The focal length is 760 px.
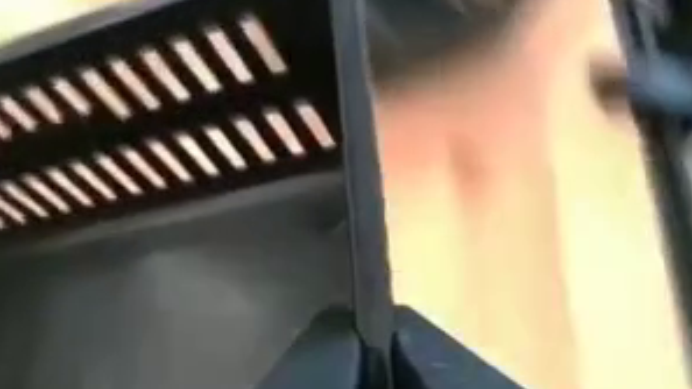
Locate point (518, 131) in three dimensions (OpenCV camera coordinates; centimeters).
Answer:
(8.1, -3.0, 36.6)

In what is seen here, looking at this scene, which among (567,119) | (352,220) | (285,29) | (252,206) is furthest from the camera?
(567,119)

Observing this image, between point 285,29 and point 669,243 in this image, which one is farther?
point 669,243

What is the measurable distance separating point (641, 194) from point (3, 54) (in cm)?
28.5

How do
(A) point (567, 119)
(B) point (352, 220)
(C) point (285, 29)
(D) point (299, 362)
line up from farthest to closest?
1. (A) point (567, 119)
2. (C) point (285, 29)
3. (B) point (352, 220)
4. (D) point (299, 362)

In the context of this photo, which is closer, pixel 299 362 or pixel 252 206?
pixel 299 362

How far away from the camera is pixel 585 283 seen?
1.044ft

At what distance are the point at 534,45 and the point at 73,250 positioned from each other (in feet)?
0.937

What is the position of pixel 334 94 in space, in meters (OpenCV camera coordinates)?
(-0.003, -0.021, 0.160)

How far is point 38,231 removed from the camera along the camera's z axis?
19.8cm

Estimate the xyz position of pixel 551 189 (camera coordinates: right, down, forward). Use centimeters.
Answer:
(9.2, -0.2, 34.7)

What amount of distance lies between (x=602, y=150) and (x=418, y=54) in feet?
0.330

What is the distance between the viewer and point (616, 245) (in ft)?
1.089

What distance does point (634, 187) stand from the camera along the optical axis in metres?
0.352

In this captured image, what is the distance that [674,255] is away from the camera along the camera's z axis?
0.331 m

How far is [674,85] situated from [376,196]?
0.328 metres

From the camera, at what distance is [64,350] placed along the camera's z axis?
0.184m

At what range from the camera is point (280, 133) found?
17.0 cm

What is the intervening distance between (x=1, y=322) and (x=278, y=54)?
4.27 inches

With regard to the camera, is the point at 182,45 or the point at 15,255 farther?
the point at 15,255

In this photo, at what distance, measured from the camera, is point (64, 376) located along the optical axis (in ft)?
0.595

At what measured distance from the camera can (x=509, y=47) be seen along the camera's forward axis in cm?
40.1

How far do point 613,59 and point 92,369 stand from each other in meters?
0.321
